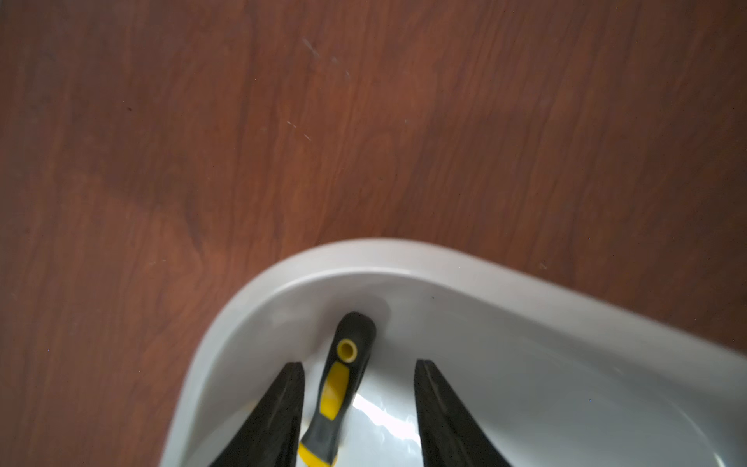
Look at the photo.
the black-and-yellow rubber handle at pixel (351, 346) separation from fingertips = 0.5 in
